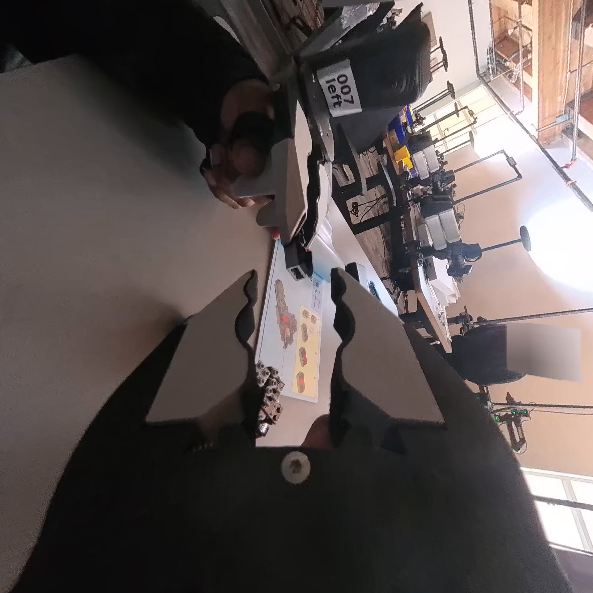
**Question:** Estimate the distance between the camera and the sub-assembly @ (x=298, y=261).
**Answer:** 14.5 cm

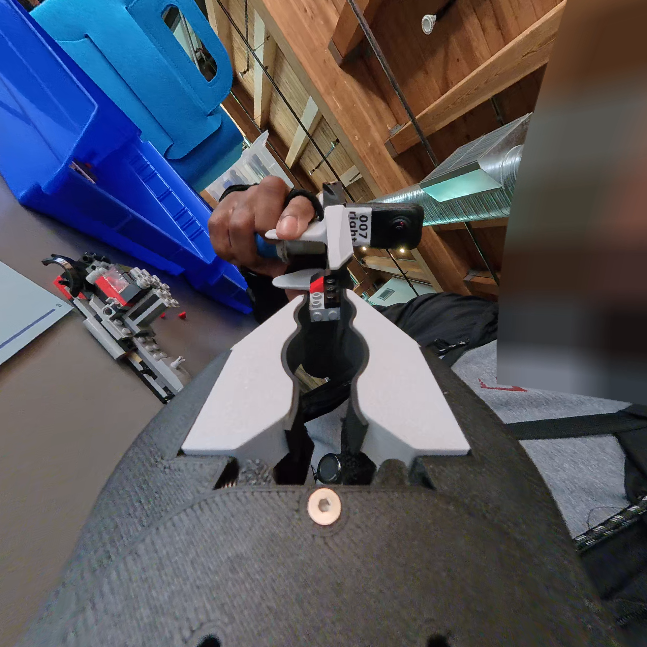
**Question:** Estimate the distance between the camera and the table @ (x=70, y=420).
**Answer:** 12.9 cm

